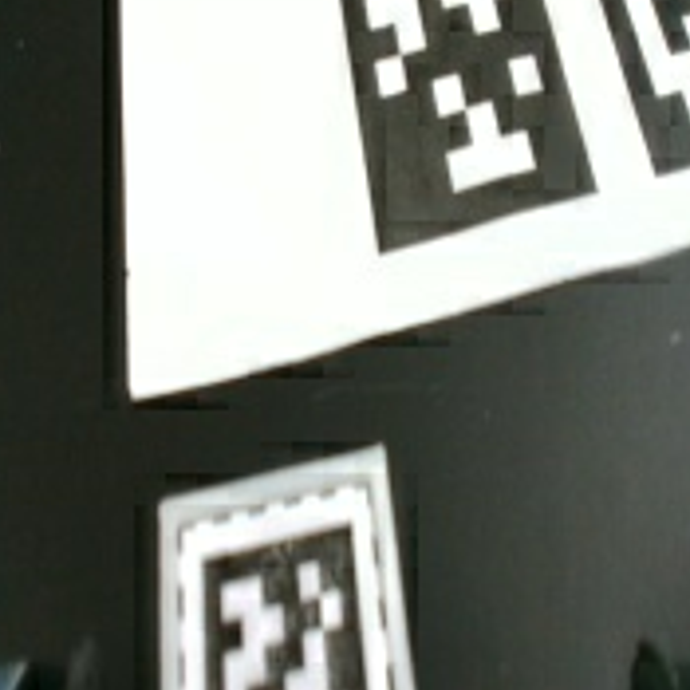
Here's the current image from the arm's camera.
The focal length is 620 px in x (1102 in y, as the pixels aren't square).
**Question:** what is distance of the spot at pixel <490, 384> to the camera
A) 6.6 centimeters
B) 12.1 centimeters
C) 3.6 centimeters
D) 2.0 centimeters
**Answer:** B)

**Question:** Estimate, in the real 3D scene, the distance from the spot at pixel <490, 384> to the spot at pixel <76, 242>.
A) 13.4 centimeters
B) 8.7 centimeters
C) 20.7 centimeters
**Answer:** B)

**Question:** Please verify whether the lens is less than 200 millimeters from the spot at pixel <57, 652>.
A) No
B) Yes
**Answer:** B)

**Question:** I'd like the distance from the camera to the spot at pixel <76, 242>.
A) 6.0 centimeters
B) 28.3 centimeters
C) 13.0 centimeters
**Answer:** C)

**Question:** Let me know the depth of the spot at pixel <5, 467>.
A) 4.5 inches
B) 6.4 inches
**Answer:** A)

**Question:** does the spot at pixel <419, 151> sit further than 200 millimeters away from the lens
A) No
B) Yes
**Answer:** A)

